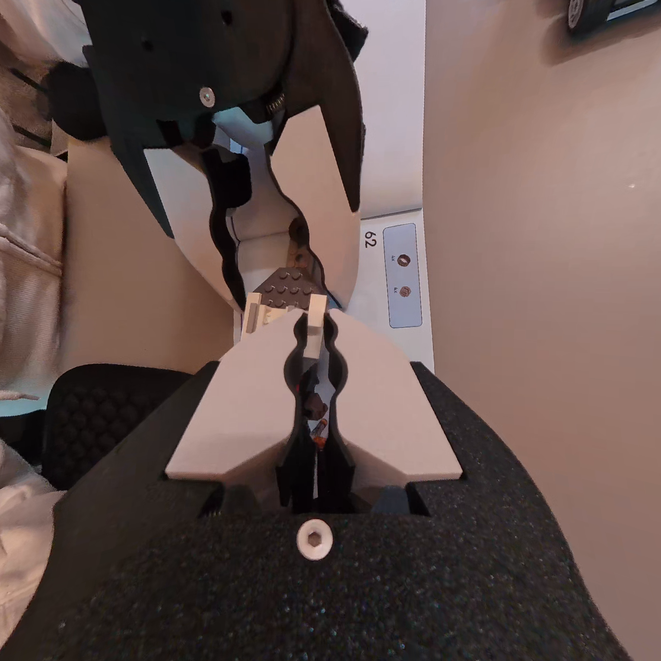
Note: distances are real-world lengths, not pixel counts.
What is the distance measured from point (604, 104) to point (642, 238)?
63 mm

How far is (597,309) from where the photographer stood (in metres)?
0.14

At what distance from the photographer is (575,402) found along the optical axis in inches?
5.37

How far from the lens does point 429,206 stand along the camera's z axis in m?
0.16

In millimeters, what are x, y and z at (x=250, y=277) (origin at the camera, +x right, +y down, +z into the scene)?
(-54, -35, 199)

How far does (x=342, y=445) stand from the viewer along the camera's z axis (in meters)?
0.07

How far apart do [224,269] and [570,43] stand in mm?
196

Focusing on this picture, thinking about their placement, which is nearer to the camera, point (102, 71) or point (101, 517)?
point (101, 517)

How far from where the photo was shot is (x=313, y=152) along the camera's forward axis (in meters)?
0.12

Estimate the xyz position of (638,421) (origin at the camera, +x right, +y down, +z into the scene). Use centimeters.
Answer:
(12.7, 3.8, 12.9)

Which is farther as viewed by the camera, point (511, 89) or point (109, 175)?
point (109, 175)

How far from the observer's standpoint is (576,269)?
0.14 metres

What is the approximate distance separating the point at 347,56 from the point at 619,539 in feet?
0.70

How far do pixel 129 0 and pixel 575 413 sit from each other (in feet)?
0.74

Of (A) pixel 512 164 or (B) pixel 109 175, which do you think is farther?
(B) pixel 109 175

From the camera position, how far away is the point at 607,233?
13.6 centimetres

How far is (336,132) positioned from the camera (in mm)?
111
